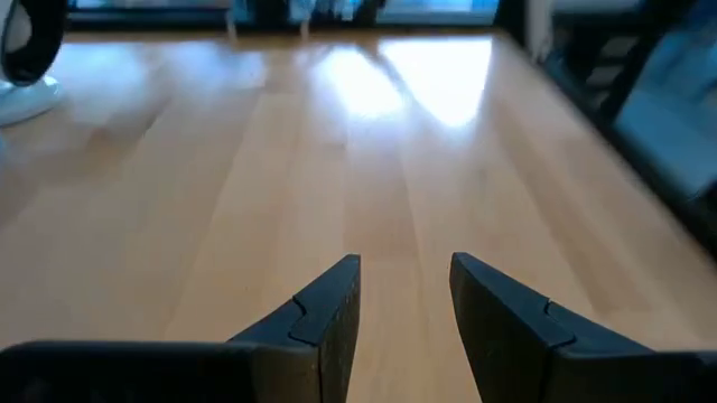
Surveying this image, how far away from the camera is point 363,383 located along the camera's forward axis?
17.9cm

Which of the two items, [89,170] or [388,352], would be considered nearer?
[388,352]

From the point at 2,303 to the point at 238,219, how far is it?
0.138m

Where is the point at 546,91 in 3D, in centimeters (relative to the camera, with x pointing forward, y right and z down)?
(42.1, 21.6, -13.4)

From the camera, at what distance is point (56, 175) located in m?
0.295

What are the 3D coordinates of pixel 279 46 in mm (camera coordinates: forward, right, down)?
(517, -118, -228)

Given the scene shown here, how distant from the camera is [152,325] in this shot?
20.0 cm

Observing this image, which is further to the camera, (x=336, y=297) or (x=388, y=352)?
(x=388, y=352)

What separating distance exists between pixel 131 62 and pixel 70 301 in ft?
1.244

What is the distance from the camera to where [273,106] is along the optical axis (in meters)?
0.384

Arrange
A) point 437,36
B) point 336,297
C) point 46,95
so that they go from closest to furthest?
point 336,297 < point 46,95 < point 437,36

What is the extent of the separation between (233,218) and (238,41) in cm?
37.5

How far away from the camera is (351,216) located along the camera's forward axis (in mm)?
264

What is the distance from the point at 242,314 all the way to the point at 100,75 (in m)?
0.408

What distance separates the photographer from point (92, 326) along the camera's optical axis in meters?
0.199

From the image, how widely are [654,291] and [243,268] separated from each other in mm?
256

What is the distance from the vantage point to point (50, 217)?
0.260 m

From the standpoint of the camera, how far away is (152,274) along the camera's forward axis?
22.5cm

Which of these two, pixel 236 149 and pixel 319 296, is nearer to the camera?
pixel 319 296

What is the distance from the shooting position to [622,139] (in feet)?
1.111

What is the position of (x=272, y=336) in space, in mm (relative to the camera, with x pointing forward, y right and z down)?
(60, -15, 22)

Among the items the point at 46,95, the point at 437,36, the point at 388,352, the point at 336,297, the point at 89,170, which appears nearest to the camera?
the point at 336,297

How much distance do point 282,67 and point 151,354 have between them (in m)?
0.471
